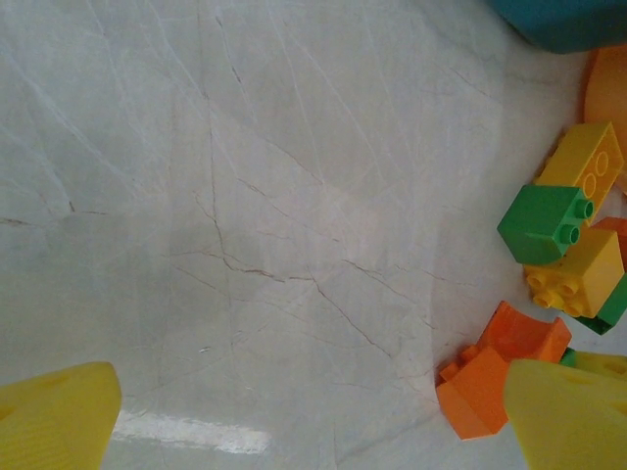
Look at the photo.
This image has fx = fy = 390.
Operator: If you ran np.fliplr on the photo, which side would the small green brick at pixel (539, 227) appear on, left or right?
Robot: Left.
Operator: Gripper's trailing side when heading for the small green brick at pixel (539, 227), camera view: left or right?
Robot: Left.
